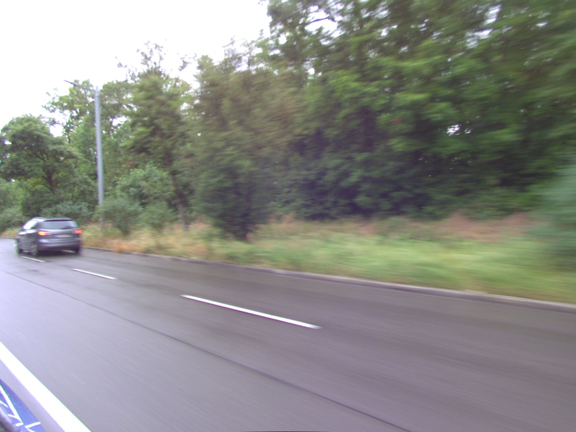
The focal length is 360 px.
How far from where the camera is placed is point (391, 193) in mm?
18141

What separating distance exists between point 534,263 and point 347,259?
368 cm

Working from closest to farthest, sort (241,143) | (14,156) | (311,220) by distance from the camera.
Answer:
(241,143) < (311,220) < (14,156)

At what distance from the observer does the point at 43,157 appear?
24780mm

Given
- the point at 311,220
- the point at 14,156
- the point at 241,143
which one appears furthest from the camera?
the point at 14,156

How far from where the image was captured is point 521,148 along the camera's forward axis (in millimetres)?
13047

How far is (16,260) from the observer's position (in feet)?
44.9

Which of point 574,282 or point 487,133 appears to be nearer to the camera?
point 574,282

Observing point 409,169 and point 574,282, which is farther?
point 409,169

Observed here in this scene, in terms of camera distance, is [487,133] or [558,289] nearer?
[558,289]

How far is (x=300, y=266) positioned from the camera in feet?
30.5

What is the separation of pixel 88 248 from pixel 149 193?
13.7 metres

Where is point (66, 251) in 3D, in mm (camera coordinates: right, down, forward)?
(-8708, 1359, 14159)

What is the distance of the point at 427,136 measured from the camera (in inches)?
600

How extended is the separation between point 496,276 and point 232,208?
312 inches

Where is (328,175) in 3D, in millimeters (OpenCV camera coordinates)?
(1967, -1899, 17465)

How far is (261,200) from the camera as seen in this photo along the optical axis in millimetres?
13263

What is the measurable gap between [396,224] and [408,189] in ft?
6.83

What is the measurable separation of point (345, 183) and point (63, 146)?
20941 mm

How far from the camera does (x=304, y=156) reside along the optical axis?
781 inches

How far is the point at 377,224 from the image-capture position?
52.7ft

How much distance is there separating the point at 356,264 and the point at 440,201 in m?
8.48

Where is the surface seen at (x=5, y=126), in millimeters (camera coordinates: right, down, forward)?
(-18870, -5817, 23993)
